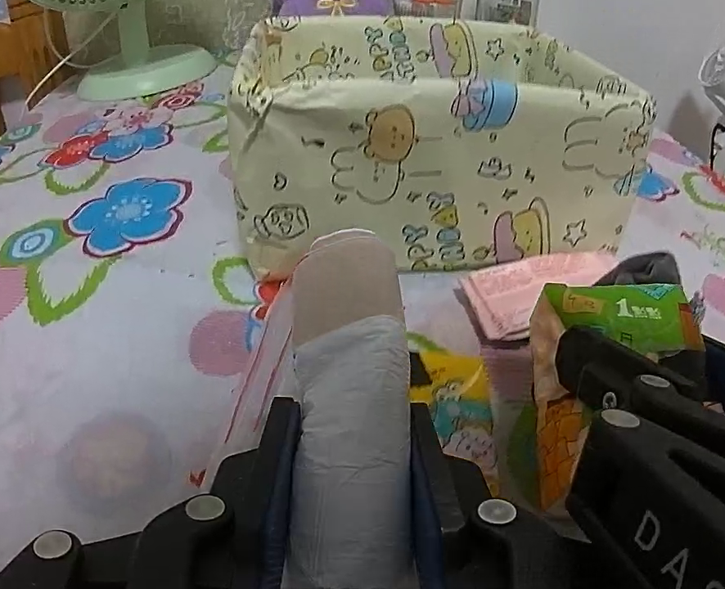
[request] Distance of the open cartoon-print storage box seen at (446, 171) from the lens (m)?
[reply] Roughly 0.21 metres
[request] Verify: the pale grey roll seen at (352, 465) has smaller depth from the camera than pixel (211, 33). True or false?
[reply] True
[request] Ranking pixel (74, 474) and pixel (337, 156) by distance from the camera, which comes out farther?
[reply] Pixel (337, 156)
